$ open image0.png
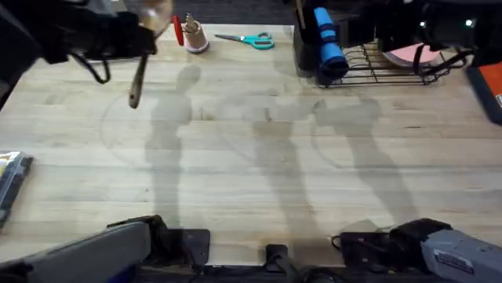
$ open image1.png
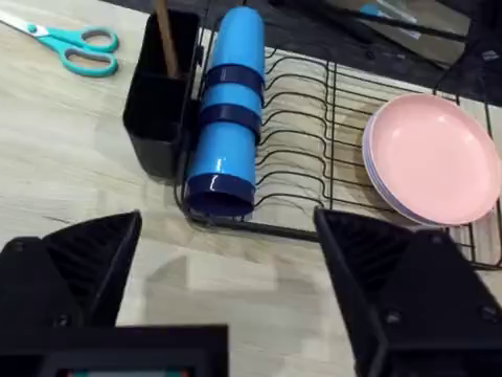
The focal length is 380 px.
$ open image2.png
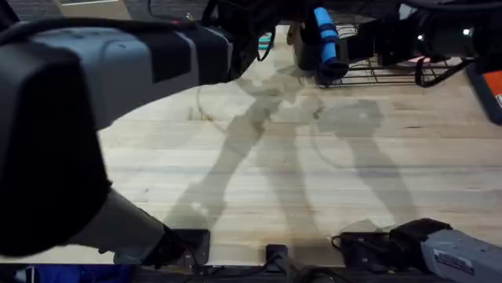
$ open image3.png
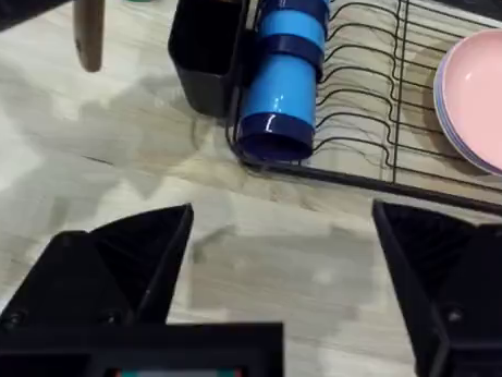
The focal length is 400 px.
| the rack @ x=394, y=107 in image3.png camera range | 48 cm |
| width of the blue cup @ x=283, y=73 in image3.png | 7 cm |
